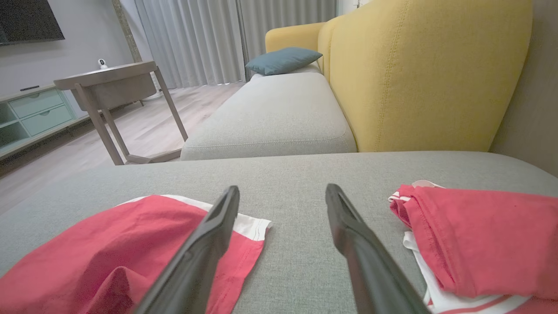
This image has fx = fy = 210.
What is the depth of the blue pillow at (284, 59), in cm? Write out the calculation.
True span ≈ 52.0 cm
Endpoints: (252, 69), (316, 51)
Span in the image = √((316 - 252)² + (69 - 51)²) = 66 px
Distance from the camera = focal length · true span / span in the image = 210 · 52.0 / 66 = 165.5 cm
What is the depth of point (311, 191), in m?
0.337
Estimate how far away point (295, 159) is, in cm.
44.9
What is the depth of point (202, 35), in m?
3.369
